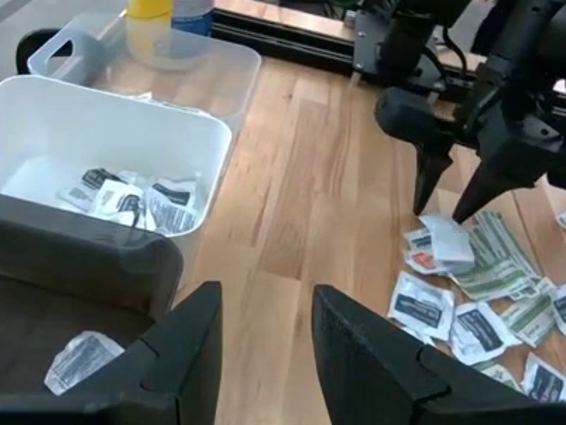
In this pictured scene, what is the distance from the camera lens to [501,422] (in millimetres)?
47

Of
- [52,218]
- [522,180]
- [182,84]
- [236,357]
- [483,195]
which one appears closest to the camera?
[52,218]

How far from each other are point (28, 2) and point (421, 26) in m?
2.47

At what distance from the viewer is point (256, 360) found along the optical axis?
1.055ft

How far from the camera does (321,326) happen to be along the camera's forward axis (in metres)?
0.10

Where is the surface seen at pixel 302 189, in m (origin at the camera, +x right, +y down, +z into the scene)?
(0.019, -0.022, 0.465)

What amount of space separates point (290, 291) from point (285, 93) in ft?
0.99

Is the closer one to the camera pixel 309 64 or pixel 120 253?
pixel 120 253

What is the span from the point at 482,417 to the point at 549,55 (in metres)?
0.37

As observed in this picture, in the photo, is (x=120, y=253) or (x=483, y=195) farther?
(x=483, y=195)

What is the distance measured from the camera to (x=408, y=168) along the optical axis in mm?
530

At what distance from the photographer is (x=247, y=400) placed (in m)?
0.30

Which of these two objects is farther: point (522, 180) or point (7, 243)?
point (522, 180)

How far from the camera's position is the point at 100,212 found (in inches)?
14.47

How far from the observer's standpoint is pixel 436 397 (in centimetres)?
6.1

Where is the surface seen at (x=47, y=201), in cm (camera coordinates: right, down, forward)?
(-20.1, -1.0, 37.0)

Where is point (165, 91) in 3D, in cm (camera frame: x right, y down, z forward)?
(-13.7, -14.2, 52.8)

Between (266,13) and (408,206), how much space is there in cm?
42.4

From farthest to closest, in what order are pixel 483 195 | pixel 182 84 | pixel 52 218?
pixel 182 84 > pixel 483 195 > pixel 52 218

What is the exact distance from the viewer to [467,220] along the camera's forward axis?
18.87 inches

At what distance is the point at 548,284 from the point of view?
17.33 inches

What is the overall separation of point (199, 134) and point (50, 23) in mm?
2317

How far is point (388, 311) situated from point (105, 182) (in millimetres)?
264
